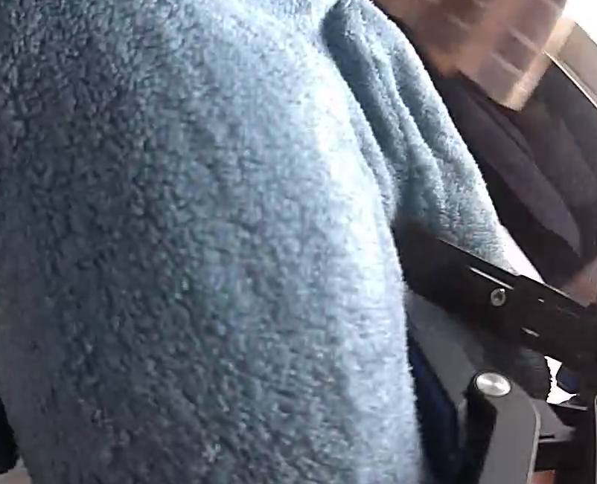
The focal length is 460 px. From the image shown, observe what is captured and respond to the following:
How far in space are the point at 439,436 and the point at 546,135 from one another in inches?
26.53

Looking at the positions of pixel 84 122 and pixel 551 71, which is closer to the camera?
pixel 84 122

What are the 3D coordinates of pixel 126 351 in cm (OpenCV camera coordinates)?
(-2.1, 1.4, 5.4)

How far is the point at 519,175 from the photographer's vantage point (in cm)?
63.3

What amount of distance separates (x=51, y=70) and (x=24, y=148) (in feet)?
0.040

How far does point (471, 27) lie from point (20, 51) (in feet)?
1.655

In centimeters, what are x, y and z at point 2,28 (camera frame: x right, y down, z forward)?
(-4.5, -3.3, 5.4)

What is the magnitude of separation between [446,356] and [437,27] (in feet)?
1.596

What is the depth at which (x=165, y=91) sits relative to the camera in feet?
0.193

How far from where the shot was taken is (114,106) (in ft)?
0.184

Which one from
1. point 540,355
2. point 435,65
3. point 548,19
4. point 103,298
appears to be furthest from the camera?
point 435,65

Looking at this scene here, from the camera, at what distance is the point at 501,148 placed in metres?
0.612

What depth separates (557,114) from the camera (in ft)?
1.914

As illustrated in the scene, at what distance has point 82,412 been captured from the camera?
0.176 feet

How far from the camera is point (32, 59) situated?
0.055m

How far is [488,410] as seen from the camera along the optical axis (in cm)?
7.1

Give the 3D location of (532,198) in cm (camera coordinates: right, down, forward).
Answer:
(37.1, -5.4, 65.2)

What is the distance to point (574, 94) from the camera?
0.556 m

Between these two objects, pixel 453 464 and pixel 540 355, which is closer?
pixel 453 464

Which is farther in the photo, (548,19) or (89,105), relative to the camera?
(548,19)

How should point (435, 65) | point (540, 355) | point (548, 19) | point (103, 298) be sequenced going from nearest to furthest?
point (103, 298) → point (540, 355) → point (548, 19) → point (435, 65)
